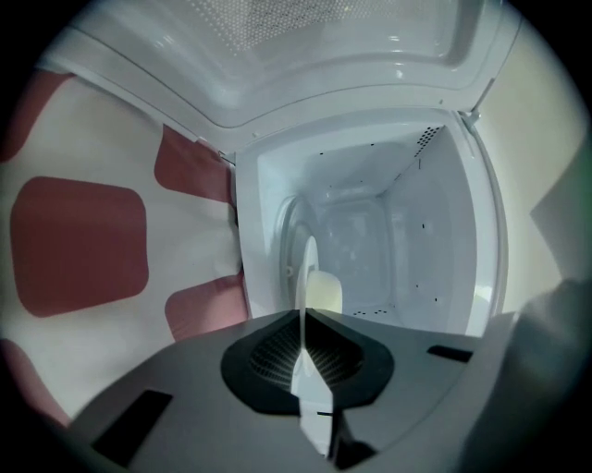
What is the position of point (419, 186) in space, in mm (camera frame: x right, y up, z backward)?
(165, 73, -146)

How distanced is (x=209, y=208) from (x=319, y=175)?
16.6 centimetres

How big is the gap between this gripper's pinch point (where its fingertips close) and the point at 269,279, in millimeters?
38

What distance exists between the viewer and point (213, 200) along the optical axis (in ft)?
0.396

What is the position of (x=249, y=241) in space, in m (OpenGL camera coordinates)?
(-0.043, -0.002, -0.121)

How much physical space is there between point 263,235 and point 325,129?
102mm

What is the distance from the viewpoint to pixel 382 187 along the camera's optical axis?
249mm

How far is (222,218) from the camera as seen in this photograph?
0.130 metres

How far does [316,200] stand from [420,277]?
0.259 meters

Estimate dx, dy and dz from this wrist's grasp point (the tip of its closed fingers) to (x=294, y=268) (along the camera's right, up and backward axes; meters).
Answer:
(-0.011, 0.019, -0.053)

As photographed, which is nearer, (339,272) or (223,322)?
(223,322)

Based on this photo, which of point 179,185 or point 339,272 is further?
point 339,272

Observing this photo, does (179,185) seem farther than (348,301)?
No

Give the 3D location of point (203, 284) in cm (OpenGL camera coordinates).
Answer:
(-7.9, -3.7, -10.1)

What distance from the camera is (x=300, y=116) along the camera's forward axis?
3.32 inches

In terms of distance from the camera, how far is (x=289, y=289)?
142mm

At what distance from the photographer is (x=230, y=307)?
12.3 centimetres

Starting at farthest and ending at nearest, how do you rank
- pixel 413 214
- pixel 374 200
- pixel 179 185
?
pixel 374 200, pixel 413 214, pixel 179 185

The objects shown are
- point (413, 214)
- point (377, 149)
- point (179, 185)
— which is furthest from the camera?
point (413, 214)

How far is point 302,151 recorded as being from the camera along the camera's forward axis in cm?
11.9

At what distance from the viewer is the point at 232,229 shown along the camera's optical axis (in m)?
0.140

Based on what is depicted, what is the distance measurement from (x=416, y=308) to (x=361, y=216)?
9.12 inches

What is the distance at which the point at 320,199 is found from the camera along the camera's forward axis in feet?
1.024

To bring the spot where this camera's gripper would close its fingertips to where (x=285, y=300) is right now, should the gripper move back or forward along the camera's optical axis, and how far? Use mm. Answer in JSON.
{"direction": "forward", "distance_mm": 21}

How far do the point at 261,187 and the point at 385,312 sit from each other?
14.40 inches

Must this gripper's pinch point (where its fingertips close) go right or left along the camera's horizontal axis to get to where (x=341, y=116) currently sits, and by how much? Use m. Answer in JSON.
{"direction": "right", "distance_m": 0.026}

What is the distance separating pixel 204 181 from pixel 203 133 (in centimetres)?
4.3
